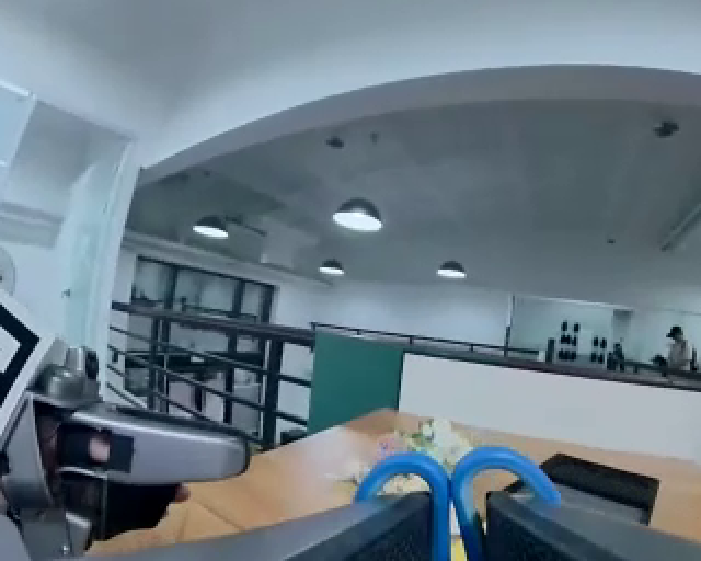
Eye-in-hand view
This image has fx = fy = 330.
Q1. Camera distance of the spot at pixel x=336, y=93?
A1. Roughly 164.1 cm from the viewpoint.

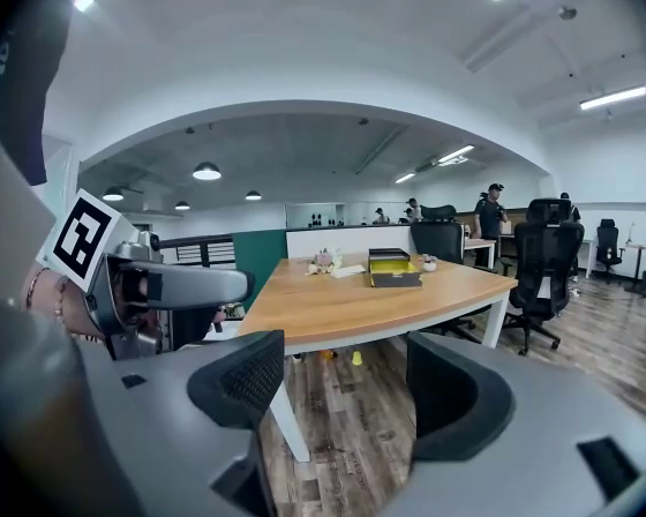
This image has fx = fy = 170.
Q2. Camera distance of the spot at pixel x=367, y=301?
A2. Roughly 51.9 cm from the viewpoint.

